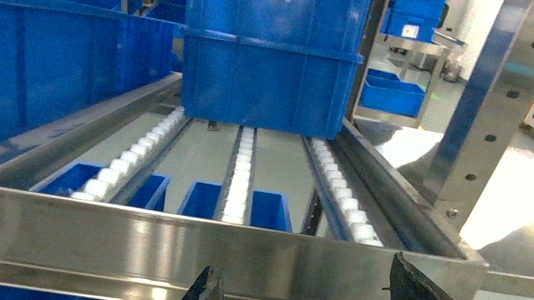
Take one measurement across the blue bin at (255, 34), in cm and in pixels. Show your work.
Real size ≈ 31.5 cm
Opposite edges: (186, 24), (357, 50)
Size in pixels = √((357 − 186)² + (50 − 24)²) = 173 px
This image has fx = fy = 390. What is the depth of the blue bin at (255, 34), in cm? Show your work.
Distance = focal length × real size ÷ size in pixels = 390 × 31.5 ÷ 173 = 71.0 cm
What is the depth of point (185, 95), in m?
0.752
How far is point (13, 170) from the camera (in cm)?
38.0
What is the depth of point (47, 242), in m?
0.332
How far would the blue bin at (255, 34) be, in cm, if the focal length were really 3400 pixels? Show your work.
Distance = focal length × real size ÷ size in pixels = 3400 × 31.5 ÷ 173 = 619.1 cm
